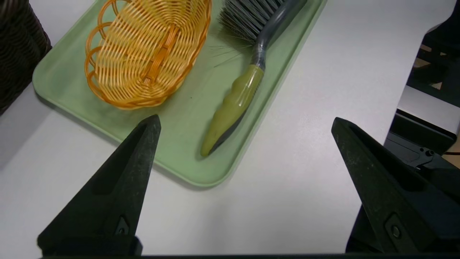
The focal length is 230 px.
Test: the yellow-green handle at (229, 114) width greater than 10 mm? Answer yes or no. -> Yes
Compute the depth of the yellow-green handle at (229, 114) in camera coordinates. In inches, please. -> Roughly 9.7 in
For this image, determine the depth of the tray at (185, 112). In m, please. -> Roughly 0.276 m
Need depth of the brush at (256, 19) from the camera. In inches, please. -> Roughly 10.8 in
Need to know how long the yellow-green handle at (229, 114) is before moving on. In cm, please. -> Roughly 11.5 cm
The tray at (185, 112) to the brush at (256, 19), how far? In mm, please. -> Roughly 138 mm
